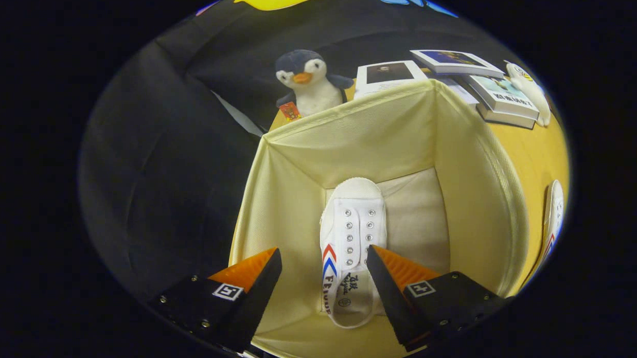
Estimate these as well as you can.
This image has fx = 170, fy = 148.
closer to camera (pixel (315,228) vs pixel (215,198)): Pixel (315,228).
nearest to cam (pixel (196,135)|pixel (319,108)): Pixel (319,108).
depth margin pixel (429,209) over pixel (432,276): 13 cm.
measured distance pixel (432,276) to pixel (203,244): 83 cm.
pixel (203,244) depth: 58 cm.
